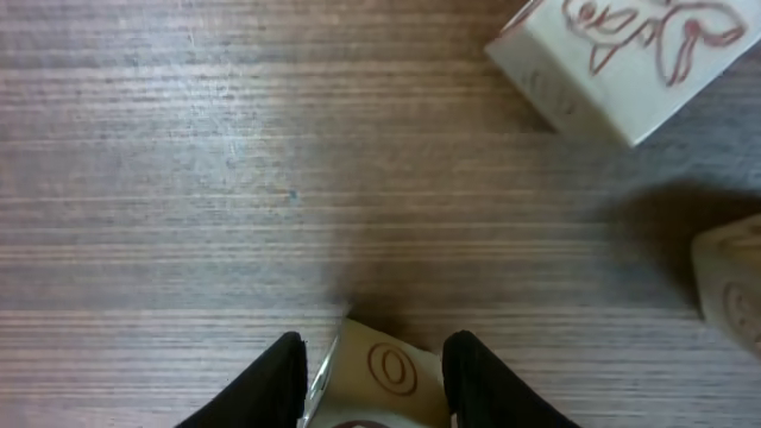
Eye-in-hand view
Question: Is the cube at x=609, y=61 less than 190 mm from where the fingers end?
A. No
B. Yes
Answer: B. Yes

